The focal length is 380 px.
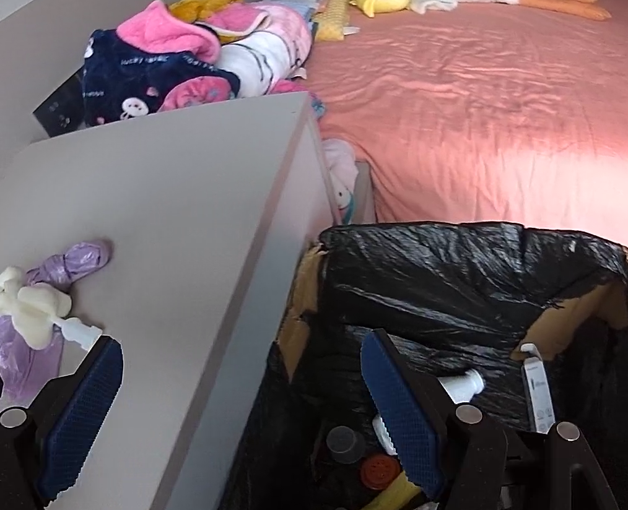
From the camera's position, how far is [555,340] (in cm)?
39.0

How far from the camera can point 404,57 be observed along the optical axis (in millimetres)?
925

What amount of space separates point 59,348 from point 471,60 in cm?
107.0

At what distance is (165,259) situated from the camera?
0.835ft

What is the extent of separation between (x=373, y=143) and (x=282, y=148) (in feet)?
1.583

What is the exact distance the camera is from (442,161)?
28.33 inches

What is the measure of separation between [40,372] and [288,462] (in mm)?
228

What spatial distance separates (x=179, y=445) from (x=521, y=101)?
907mm

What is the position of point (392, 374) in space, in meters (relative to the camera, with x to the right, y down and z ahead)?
(0.022, 0.032, 0.098)

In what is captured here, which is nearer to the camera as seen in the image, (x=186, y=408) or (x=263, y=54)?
(x=186, y=408)

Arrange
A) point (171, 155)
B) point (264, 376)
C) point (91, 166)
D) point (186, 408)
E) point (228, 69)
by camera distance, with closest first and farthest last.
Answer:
1. point (186, 408)
2. point (264, 376)
3. point (171, 155)
4. point (91, 166)
5. point (228, 69)

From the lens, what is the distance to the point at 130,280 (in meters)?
0.249

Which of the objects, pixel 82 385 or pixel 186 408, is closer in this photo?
pixel 82 385

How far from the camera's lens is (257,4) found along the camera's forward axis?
0.846 meters

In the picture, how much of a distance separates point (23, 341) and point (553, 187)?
875mm

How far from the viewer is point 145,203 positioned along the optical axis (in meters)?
0.299

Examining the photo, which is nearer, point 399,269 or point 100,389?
point 100,389

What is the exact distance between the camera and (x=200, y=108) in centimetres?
38.1

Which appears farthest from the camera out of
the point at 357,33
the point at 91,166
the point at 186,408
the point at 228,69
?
the point at 357,33

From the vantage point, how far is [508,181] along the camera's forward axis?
70.0cm

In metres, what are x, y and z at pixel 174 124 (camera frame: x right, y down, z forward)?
(-0.148, -0.143, 0.375)

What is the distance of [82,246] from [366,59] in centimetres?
92.6

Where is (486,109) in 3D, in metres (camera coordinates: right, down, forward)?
(0.395, -0.310, 0.739)
